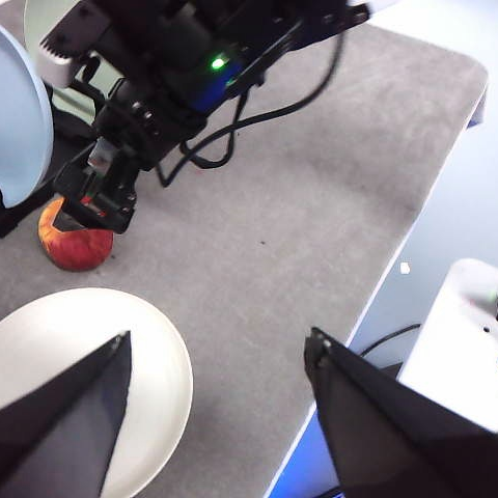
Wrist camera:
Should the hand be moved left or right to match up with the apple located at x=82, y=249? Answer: left
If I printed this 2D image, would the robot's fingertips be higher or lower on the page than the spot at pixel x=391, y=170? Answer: lower
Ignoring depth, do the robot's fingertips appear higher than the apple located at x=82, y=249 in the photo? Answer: nope
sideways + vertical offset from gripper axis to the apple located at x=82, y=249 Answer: left 136 millimeters, then down 90 millimeters
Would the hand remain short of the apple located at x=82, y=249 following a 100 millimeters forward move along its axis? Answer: yep
